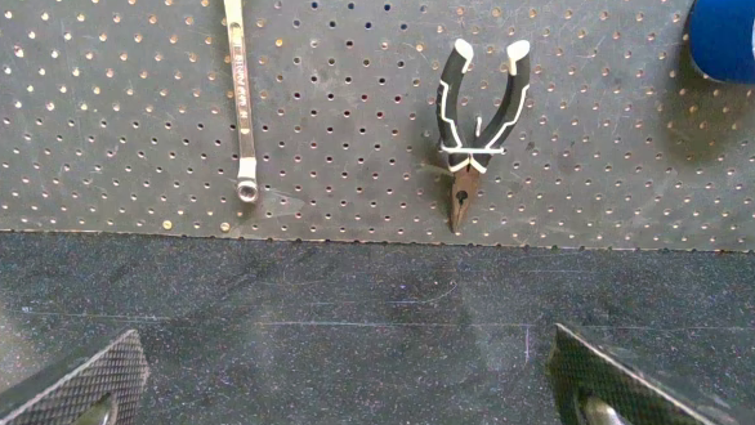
lateral correction for the slim silver wrench seen at (238, 81) ... left 0.088 metres
the dark perforated pegboard seen at (61, 94) separation from fingertips ... 0.333 metres
the slim silver wrench seen at (238, 81) depth (from camera) ... 0.311 metres
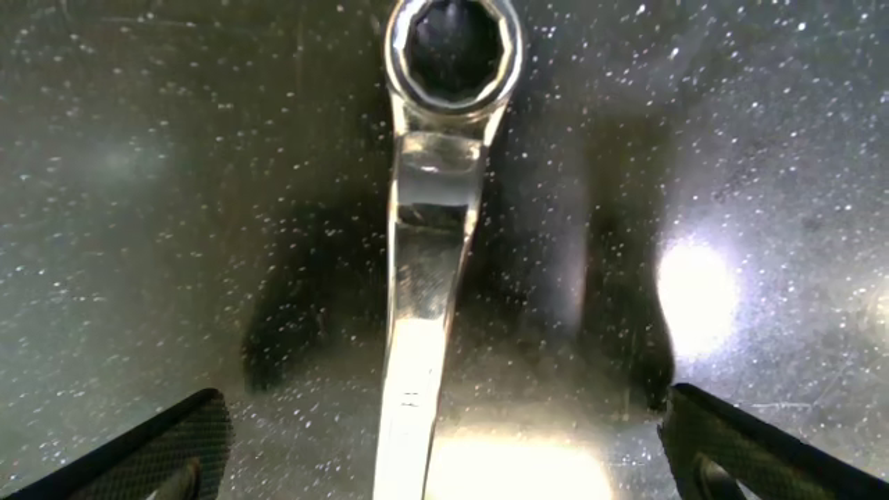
the wrench seen at (431, 278) separation from fingertips ... 0.032 metres
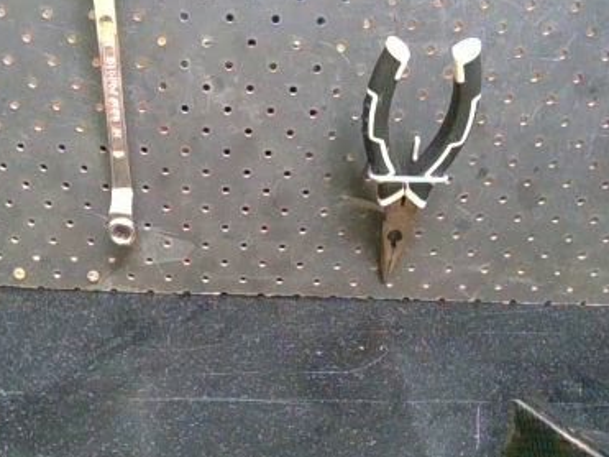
the wrench seen at (110, 91) separation from fingertips ... 0.257 metres
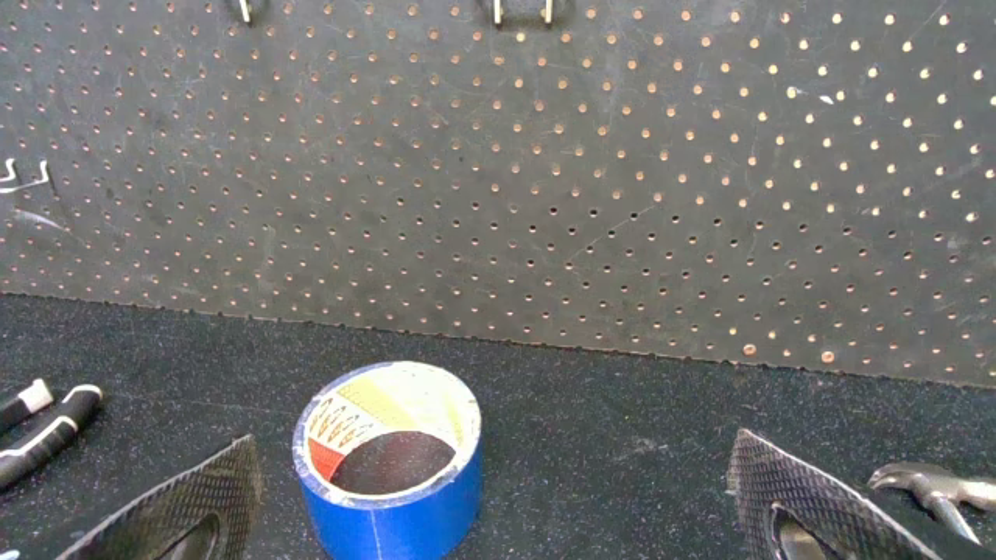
the tape roll seen at (389, 458) separation from fingertips ... 0.206 metres
